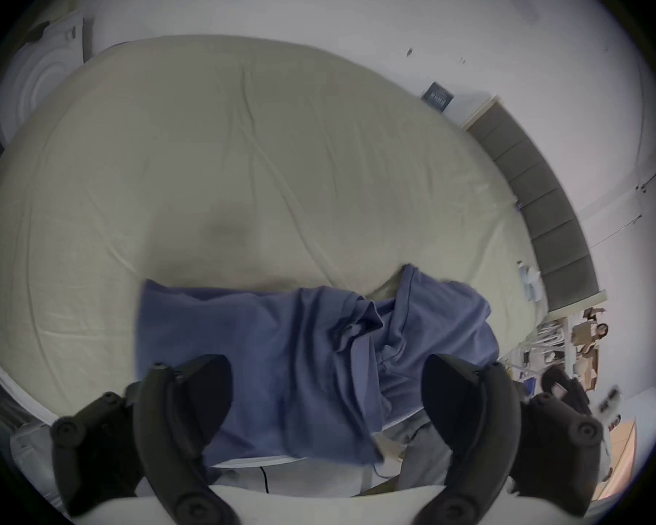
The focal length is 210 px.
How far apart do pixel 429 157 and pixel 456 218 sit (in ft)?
0.734

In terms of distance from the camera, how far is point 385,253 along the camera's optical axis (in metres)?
0.291

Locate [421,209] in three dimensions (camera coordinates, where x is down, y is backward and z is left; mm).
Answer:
(-104, -378, -185)

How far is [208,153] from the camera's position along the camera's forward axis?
0.776 ft

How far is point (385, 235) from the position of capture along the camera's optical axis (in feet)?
1.002

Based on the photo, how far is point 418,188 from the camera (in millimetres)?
410

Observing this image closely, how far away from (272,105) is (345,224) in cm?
30.5

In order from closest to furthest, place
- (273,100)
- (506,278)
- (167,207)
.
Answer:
(167,207), (273,100), (506,278)

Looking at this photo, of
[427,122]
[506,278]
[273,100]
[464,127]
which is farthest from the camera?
[464,127]

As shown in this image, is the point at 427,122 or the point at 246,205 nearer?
the point at 246,205

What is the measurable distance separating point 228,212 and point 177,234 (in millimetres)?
64

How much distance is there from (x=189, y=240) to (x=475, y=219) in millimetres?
649

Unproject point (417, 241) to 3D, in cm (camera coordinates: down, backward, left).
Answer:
(-3.7, -33.4, -15.4)

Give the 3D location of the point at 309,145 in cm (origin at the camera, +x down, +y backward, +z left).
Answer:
(-20.1, -32.0, 3.2)

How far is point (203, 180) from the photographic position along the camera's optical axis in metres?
0.220

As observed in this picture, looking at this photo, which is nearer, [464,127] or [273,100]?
[273,100]

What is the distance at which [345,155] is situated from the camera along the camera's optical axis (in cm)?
34.7

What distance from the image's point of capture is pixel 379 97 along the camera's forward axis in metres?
0.643

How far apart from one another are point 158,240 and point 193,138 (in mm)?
179

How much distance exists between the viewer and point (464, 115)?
0.902 metres

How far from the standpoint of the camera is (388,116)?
553 millimetres

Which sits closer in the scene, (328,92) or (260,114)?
(260,114)

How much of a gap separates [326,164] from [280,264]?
0.194 metres
